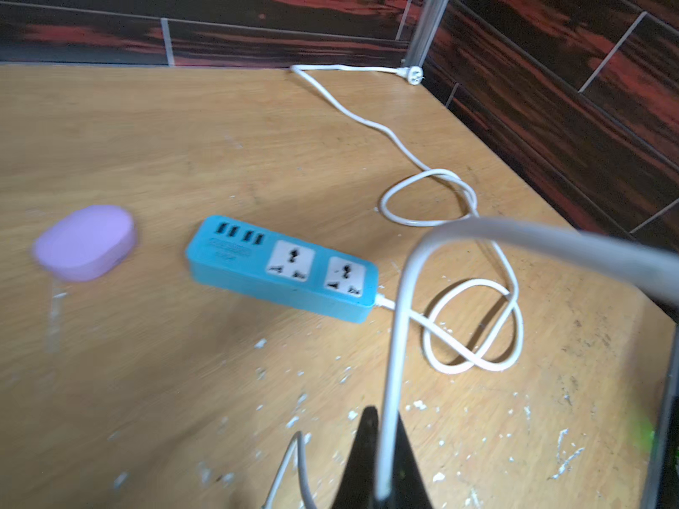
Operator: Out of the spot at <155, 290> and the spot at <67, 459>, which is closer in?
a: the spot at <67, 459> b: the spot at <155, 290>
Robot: a: the spot at <67, 459>
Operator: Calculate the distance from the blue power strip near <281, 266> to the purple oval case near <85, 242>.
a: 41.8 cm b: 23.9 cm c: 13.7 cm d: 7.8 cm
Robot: c: 13.7 cm
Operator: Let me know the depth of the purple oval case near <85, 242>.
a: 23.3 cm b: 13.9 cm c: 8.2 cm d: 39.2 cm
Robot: a: 23.3 cm
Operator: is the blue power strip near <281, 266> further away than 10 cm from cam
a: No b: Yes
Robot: b: Yes
